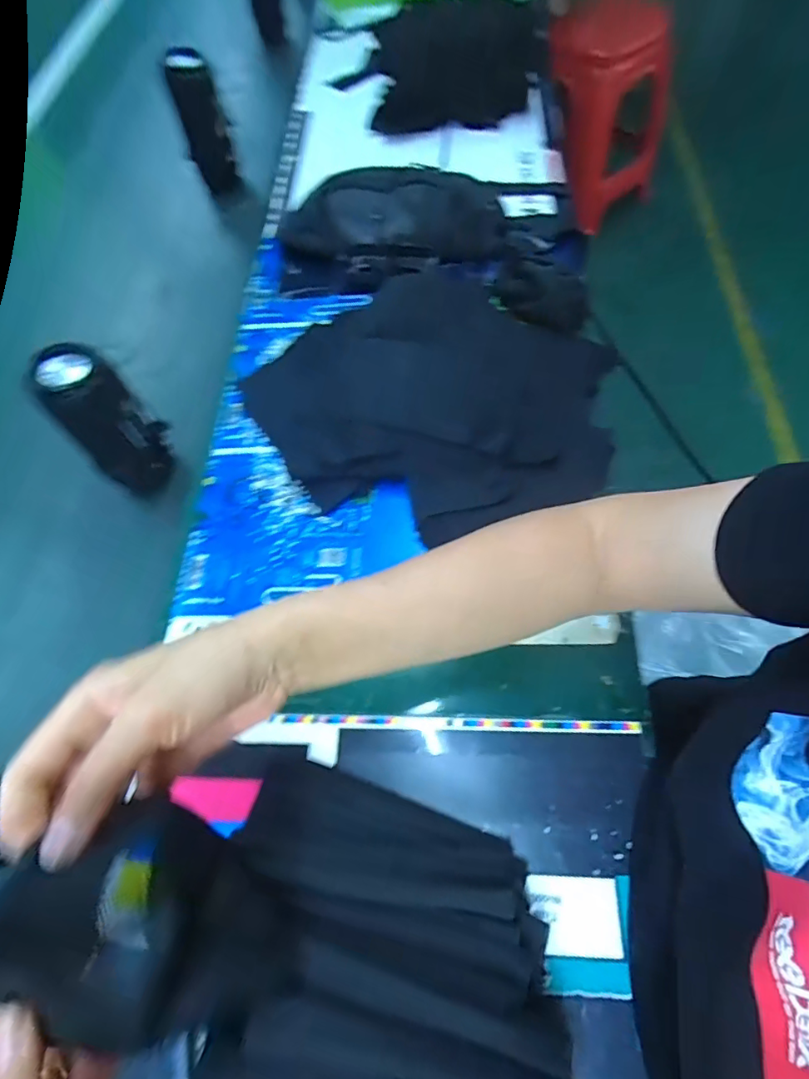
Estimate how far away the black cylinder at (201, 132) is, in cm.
67.3
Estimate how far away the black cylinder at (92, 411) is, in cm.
45.9
